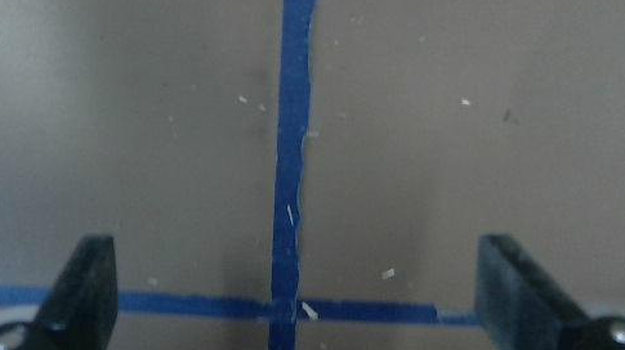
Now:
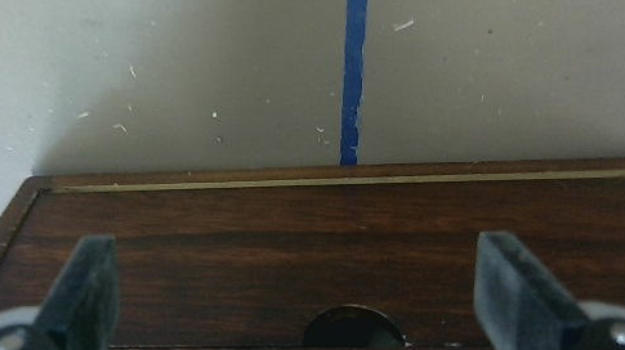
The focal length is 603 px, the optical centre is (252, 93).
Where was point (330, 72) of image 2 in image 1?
out of view
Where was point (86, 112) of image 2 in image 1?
out of view
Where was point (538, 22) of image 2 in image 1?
out of view
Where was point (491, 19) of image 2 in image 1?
out of view
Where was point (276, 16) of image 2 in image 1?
out of view
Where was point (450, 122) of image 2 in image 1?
out of view
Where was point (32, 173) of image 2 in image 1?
out of view
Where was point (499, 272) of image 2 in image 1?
on the gripper
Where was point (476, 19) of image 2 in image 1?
out of view
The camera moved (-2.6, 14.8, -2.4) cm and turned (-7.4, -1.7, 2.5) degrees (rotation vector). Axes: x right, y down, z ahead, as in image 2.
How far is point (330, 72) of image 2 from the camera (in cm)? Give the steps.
Same point in image 1: out of view, so can't triangulate
Depth by eye ≈ 30.3 cm
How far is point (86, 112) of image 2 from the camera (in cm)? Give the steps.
Same point in image 1: out of view, so can't triangulate
Depth by eye ≈ 32.1 cm
